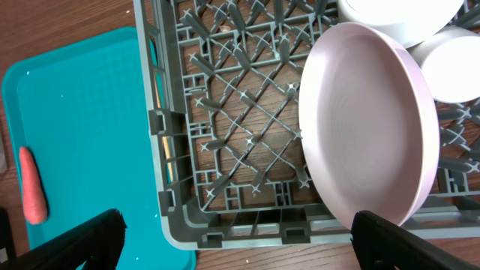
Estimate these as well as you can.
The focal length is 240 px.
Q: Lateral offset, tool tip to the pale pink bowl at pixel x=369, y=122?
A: Right: 11.7 centimeters
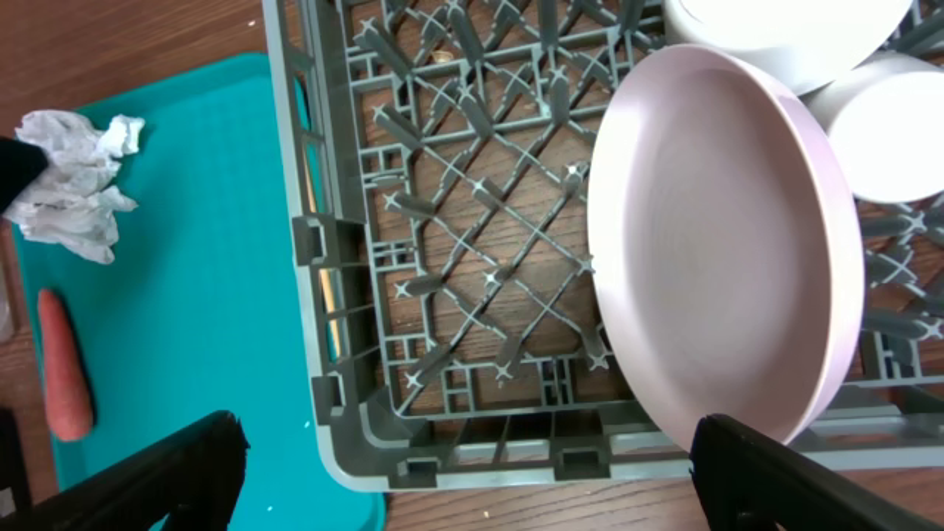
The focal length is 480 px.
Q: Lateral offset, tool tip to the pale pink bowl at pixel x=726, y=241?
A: Right: 11.7 centimeters
